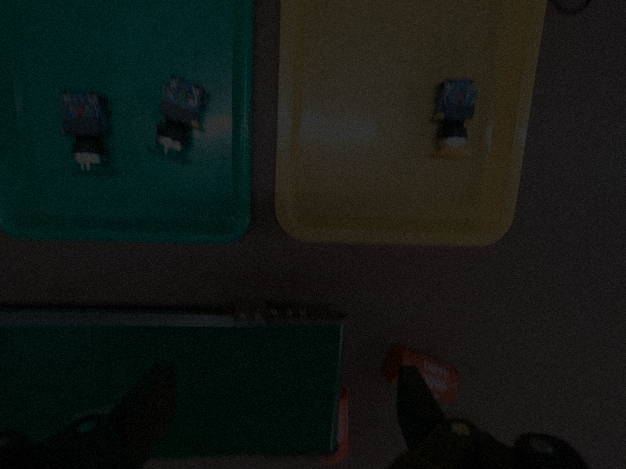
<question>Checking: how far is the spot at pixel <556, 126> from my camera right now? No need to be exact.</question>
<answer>17 inches</answer>
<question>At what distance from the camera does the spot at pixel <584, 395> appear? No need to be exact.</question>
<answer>20 inches</answer>
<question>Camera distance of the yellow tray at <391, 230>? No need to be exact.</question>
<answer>16 inches</answer>
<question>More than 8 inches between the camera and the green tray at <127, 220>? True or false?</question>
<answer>true</answer>
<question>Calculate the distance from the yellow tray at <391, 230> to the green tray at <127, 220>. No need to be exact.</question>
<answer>11 inches</answer>
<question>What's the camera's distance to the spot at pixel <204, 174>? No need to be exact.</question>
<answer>16 inches</answer>
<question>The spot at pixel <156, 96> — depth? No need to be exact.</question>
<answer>15 inches</answer>
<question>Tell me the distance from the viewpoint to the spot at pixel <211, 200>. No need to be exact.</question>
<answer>16 inches</answer>
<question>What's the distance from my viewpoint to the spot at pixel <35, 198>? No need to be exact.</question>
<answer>15 inches</answer>
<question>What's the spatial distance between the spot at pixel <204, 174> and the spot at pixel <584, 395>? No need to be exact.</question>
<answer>22 inches</answer>
